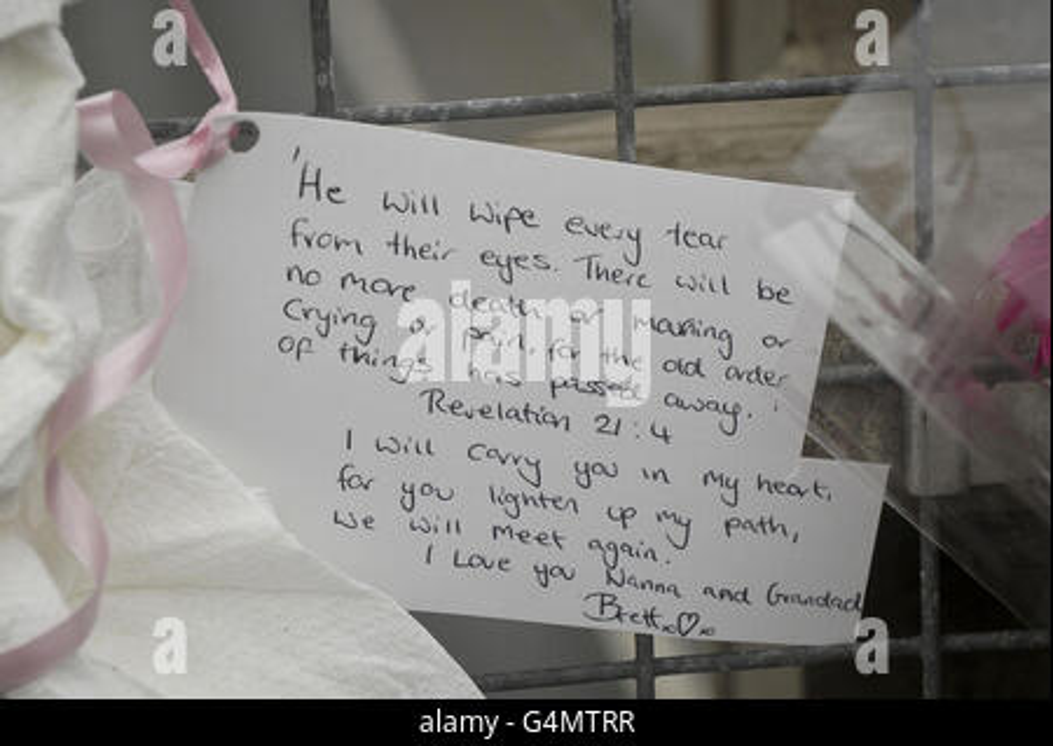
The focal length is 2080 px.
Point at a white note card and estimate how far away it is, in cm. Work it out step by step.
Pixel: (522, 382)
Edges: (193, 256), (873, 508)
Apparent size = sqrt((873 - 193)^2 + (508 - 256)^2) = 725 px
True size: about 14.8 cm
Distance from the camera = focal length * true size / apparent size = 2080 * 14.8 / 725 = 42.5 cm
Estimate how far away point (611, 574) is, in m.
0.428
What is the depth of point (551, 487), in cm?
42.6
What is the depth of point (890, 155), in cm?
41.6
